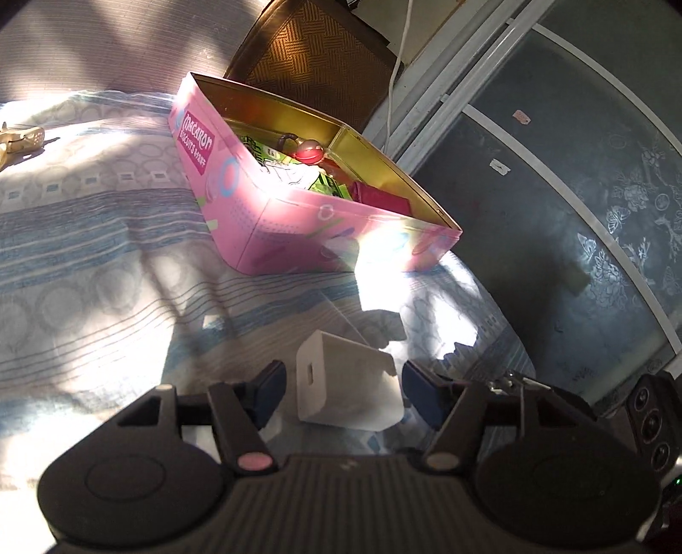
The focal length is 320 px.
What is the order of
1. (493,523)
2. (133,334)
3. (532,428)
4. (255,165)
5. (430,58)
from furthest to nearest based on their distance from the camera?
(430,58) > (255,165) > (133,334) > (532,428) > (493,523)

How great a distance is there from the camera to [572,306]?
507mm

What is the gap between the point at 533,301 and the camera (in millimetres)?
554

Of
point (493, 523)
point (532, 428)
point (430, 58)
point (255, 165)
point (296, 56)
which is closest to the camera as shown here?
point (493, 523)

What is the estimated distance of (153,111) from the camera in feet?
0.990

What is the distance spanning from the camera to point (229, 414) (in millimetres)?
74

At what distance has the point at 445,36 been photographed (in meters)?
0.508

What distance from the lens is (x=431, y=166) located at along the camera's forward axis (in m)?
0.626

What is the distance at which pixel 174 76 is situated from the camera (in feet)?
0.993

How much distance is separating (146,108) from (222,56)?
0.418 feet

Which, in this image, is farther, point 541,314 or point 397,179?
point 541,314

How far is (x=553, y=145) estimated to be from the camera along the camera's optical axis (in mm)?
467

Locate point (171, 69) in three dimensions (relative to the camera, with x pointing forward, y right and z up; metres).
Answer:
(0.290, -0.232, 0.293)

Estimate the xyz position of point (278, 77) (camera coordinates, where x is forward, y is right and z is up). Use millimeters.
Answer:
(400, -109, 332)

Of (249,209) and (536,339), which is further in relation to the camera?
(536,339)

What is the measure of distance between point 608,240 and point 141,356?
26.74 inches

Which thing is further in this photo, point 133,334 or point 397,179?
point 397,179

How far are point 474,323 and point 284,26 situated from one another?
0.488 meters

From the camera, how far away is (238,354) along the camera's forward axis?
162 mm

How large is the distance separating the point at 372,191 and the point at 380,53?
35.3 centimetres

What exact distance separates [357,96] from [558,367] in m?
0.680

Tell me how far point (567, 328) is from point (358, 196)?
49.5cm

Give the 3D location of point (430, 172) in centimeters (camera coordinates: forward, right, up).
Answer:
(63.0, 17.6, 25.8)
